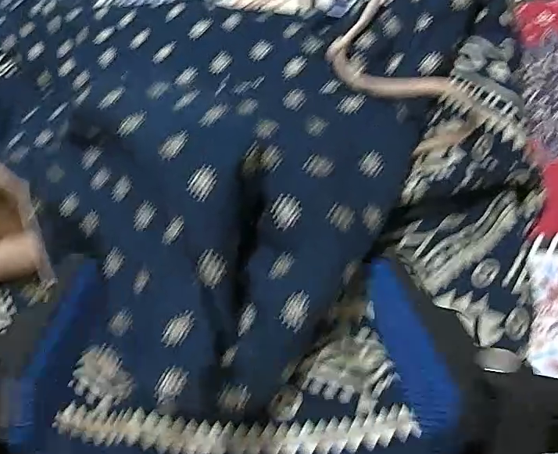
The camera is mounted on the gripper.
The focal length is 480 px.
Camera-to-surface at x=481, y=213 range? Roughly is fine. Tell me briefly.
23 cm.
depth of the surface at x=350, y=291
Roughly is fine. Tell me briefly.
About 22 cm.
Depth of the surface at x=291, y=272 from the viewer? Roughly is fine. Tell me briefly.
20 cm.
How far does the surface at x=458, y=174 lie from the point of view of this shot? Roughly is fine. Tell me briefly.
That's 23 cm.
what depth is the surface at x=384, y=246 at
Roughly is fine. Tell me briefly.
I'd estimate 24 cm.
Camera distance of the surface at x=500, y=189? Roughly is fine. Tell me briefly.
23 cm, roughly.
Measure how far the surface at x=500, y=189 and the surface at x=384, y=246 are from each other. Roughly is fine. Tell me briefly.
That's roughly 7 cm.
